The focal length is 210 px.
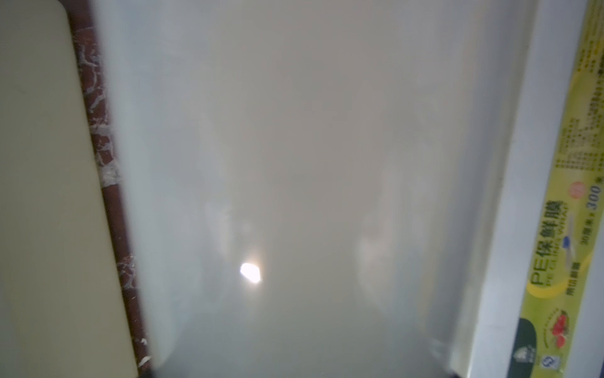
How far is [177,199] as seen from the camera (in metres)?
0.138

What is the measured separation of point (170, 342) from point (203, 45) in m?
0.186

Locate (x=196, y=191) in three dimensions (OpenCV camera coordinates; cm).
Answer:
(-6.5, 0.4, 13.7)

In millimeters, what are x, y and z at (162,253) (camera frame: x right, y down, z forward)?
(-90, 42, 142)

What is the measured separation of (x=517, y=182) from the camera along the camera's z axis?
10.4 centimetres

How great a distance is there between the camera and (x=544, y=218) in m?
0.105

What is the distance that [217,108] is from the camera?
13.1 cm

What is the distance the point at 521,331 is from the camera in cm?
11.4

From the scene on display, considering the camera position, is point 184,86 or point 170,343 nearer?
point 184,86

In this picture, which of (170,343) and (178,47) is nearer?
(178,47)

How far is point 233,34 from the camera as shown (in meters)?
0.126

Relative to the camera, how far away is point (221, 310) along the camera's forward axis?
0.146 metres

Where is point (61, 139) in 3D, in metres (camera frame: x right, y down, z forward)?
(-0.128, -0.024, 0.115)

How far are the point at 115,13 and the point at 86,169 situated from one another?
8.8cm

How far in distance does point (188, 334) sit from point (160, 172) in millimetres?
106

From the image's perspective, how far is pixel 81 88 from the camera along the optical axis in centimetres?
12.8

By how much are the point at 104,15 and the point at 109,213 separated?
112mm

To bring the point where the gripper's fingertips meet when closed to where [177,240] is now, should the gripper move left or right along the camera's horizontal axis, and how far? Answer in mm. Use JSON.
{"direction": "left", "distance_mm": 80}

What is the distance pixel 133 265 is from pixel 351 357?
0.148m

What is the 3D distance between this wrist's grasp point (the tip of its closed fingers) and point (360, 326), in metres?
0.078

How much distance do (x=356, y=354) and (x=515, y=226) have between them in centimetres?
10.6

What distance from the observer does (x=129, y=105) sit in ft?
0.428

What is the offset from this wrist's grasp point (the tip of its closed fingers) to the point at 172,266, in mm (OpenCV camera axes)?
(-85, 0, 48)

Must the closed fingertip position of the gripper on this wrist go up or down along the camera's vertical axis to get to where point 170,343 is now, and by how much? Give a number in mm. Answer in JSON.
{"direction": "down", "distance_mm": 53}
